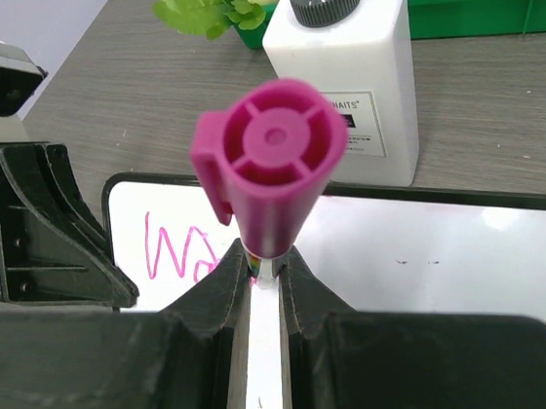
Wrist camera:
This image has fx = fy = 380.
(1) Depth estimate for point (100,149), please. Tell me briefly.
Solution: 49.2 cm.
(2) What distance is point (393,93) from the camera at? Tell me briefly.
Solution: 21.7 cm or so.
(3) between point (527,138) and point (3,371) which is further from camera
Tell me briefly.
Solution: Point (527,138).
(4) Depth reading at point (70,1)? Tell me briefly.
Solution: 68.2 cm.
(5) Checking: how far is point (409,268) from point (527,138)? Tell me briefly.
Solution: roughly 20.7 cm
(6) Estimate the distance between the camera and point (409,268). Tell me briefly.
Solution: Somewhere near 16.5 cm.
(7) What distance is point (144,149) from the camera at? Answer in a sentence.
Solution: The depth is 45.9 cm.
